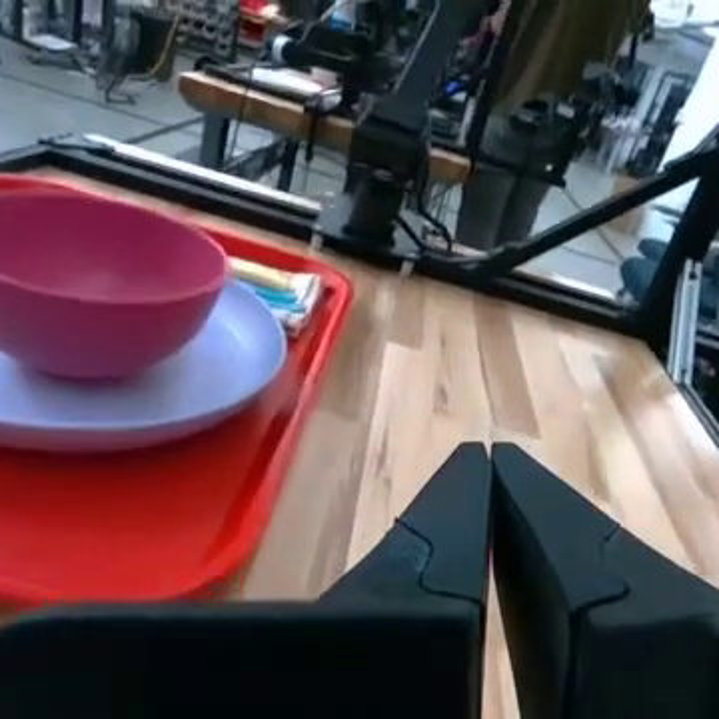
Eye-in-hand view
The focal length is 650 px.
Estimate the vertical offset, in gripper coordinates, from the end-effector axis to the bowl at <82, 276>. Down 1.3 inches.
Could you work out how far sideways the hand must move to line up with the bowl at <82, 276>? Left 9.5 inches.
